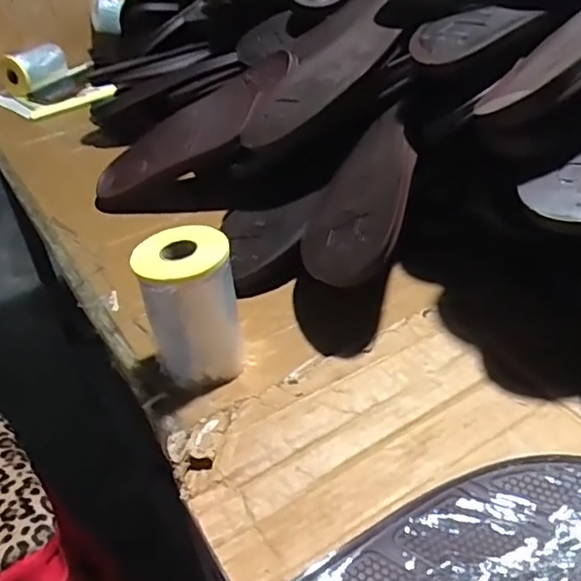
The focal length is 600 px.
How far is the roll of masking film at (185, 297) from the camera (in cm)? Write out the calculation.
Edges: (174, 227), (207, 385)
Physical size ≈ 12.0 cm
Size in the image = sqrt((207 - 174)^2 + (385 - 227)^2) = 161 px
Depth = focal length * physical size / size in the image = 600 * 12.0 / 161 = 44.7 cm
